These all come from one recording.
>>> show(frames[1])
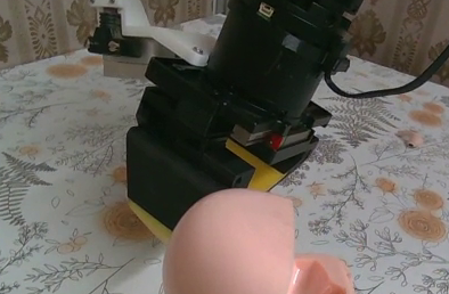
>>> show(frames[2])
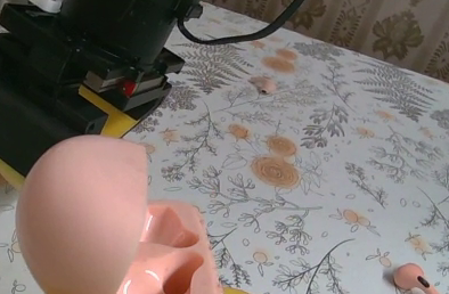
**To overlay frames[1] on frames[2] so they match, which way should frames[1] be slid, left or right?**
left

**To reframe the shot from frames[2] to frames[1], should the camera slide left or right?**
left

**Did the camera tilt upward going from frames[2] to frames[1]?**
yes

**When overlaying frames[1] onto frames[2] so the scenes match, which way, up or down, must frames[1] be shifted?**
up

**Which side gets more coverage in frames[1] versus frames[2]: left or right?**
left

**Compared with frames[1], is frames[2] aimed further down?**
yes

